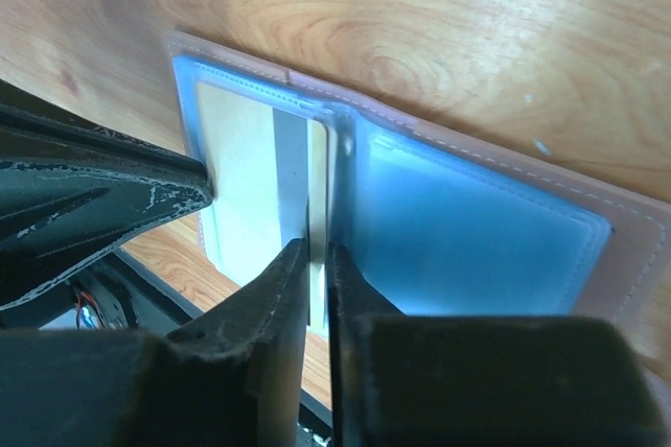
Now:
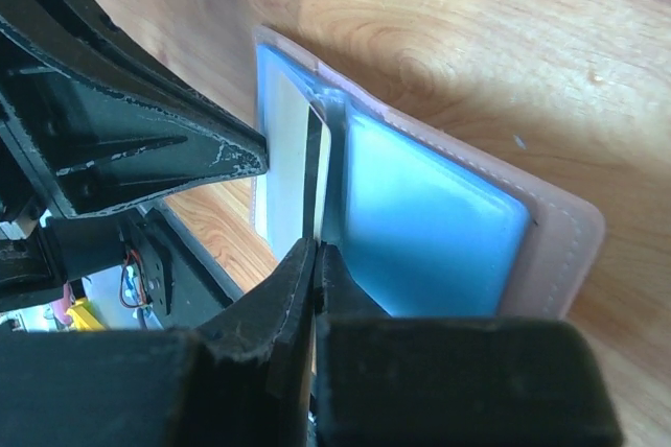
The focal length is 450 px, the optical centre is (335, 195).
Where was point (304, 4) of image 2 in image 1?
[234, 2]
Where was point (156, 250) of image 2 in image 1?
[110, 289]
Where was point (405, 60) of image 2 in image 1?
[377, 60]
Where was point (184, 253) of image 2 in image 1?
[142, 287]
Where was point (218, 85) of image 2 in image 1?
[143, 105]
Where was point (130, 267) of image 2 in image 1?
[84, 308]
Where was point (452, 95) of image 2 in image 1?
[445, 99]
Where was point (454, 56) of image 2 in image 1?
[443, 51]
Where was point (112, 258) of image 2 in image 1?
[60, 306]
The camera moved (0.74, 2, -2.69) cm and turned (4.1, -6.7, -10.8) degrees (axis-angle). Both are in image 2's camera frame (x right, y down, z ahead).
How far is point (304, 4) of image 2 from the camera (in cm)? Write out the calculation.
Match in image 1: (234, 2)
Lens distortion: small
With the camera's turn undone = (234, 2) rotated by (-4.1, 6.7, 10.8) degrees = (323, 31)
Shift in y = 31 - 4 = 27 px
Pixels from centre = 31 - 195 = -164 px
Depth = (focal length * move down - pixels from centre * move ahead) / shift = (450 * 2 - (-164) * (-2.69)) / 27 = (900 - 441.16) / 27 = 458.84 / 27 = 17.0 cm
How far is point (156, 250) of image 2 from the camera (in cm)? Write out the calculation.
Match in image 1: (110, 289)
Lens distortion: small
With the camera's turn undone = (110, 289) rotated by (-4.1, 6.7, 10.8) degrees = (154, 280)
Shift in y = 280 - 250 = 30 px
Pixels from centre = 280 - 195 = 85 px
Depth = (focal length * move down - pixels from centre * move ahead) / shift = (450 * 2 - 85 * (-2.69)) / 30 = (900 - (-228.65)) / 30 = 1128.65 / 30 = 37.6 cm
